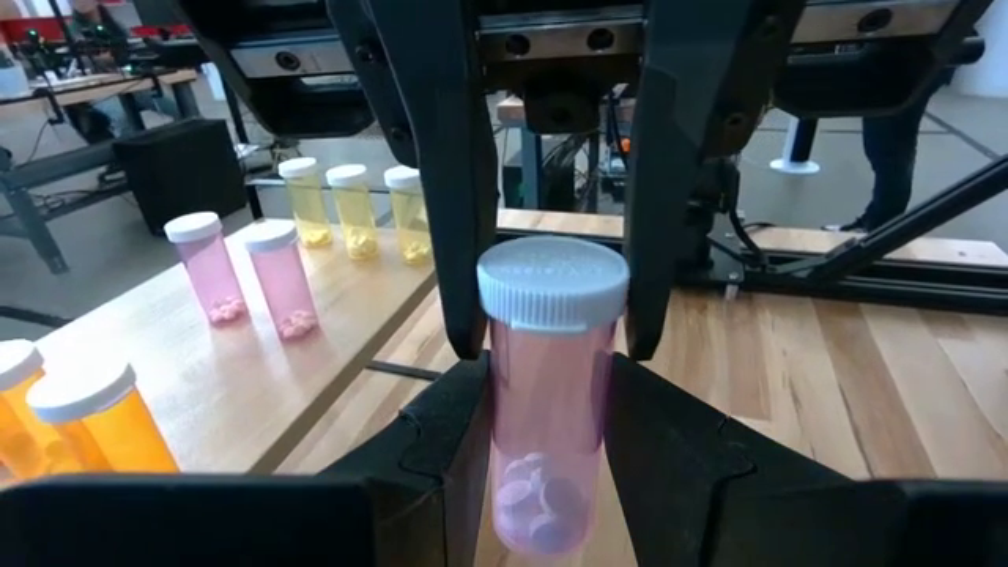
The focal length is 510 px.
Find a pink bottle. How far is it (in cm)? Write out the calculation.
Position in the image: (194, 229)
Edge pixels: (188, 214), (225, 323)
Size in the image = sqrt((225 - 188)^2 + (323 - 214)^2) = 115 px
Actual size ≈ 6.5 cm
Depth = focal length * actual size / size in the image = 510 * 6.5 / 115 = 28.8 cm
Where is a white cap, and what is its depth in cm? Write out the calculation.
Position in the image: (555, 277)
Edge pixels: (479, 285), (627, 285)
Size in the image = 627 - 479 = 148 px
Actual size ≈ 2.7 cm
Depth = focal length * actual size / size in the image = 510 * 2.7 / 148 = 9.3 cm
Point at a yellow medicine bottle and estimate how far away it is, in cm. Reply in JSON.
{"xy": [85, 400], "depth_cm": 15.2}
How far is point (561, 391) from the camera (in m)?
0.095
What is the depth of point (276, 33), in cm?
11.7
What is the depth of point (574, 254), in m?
0.102
